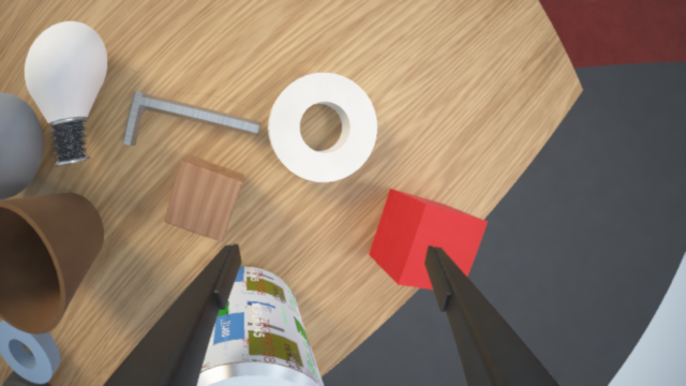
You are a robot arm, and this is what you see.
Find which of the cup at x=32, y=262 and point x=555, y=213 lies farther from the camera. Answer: Point x=555, y=213.
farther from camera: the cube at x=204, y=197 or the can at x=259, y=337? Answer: The cube.
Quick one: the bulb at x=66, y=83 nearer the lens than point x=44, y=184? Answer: Yes.
